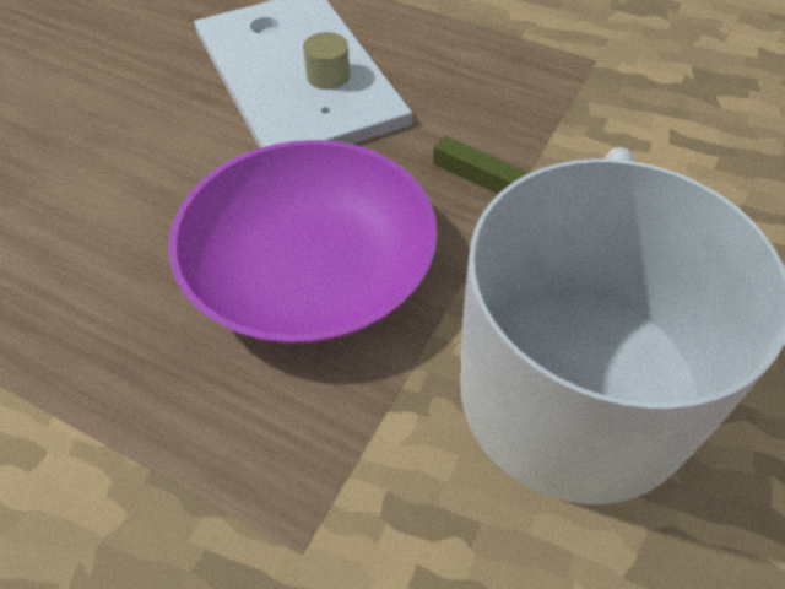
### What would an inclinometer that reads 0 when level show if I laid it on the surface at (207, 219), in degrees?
49°

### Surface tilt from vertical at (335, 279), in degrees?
90°

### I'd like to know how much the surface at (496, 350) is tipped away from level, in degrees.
89°

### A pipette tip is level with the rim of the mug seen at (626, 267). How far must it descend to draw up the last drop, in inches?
3 inches

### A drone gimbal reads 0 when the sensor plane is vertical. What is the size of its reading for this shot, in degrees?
53°

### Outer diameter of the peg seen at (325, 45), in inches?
1 inch

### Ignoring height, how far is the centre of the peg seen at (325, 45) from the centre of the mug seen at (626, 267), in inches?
9 inches

